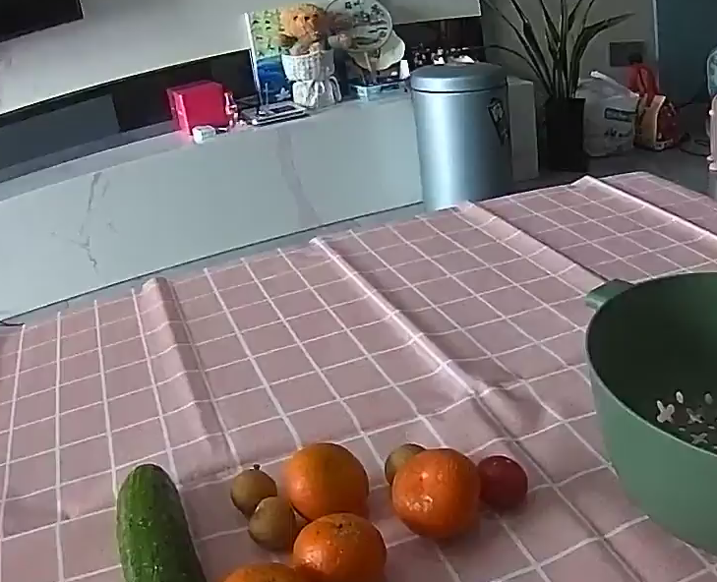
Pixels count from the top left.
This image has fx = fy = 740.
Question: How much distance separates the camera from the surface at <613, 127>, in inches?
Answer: 91.6 in

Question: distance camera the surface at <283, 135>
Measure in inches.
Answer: 73.7 in

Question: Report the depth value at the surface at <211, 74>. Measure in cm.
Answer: 202.1 cm

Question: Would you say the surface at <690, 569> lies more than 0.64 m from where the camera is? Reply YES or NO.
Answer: NO

